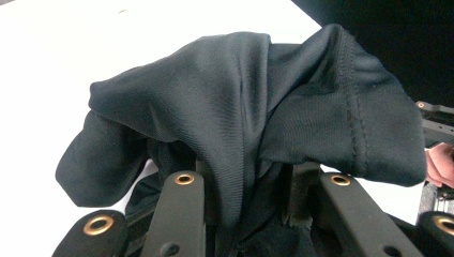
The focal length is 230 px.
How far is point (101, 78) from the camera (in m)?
0.268
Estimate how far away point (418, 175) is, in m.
0.076
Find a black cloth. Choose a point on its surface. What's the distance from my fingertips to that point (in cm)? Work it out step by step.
Where the fingertips would meet: pixel (246, 144), depth: about 11.4 cm
Black cloth: pixel (251, 104), depth: about 8.7 cm
Ahead = object depth - fingertip depth = 8.7 - 11.4 = -2.7 cm
Right of the fingertips: about -0.1 cm
Down from the fingertips: about -1.7 cm
Straight-line distance = sqrt(ahead^2 + right^2 + down^2) = sqrt((-2.7)^2 + (-0.1)^2 + (-1.7)^2) = 3.2 cm
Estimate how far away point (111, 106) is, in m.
0.095
